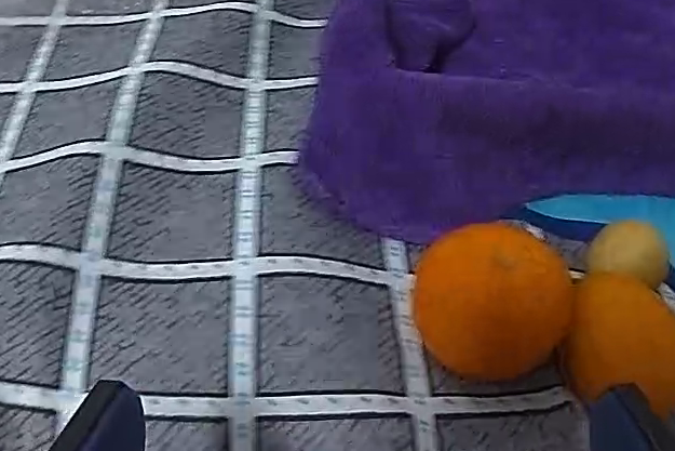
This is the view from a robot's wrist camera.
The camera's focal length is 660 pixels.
If the hand sits mid-frame, which side of it, left or right, has less room to spare because of the large orange located at (495, 290)? right
If the purple towel located at (549, 30) were pushed a little toward the left edge of the frame, would it get farther from the centre? no
